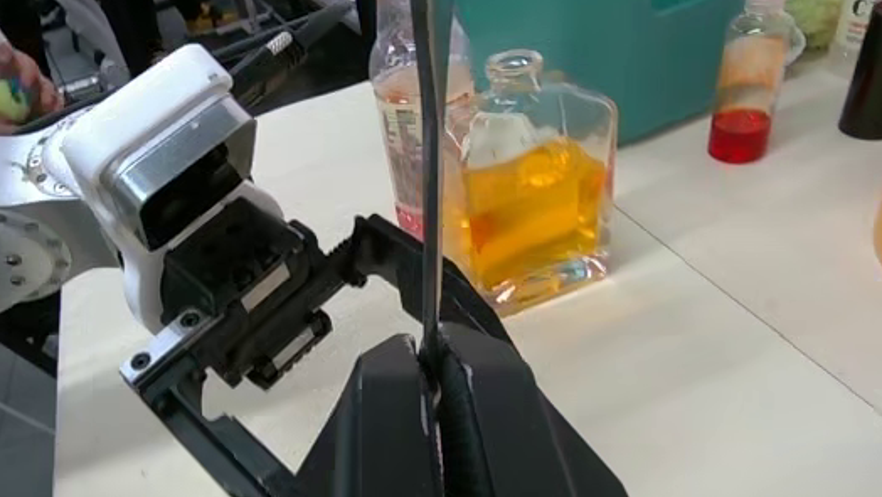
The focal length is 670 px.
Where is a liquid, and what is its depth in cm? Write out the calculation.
Position in the image: (536, 206)
Endpoints: (470, 246), (610, 197)
Apparent size = √((610 − 470)² + (246 − 197)²) = 148 px
True size ≈ 8.6 cm
Depth = focal length × true size ÷ apparent size = 670 × 8.6 ÷ 148 = 38.9 cm
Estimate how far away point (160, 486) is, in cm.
34.3
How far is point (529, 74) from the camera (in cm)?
33.1
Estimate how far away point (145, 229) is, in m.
0.182
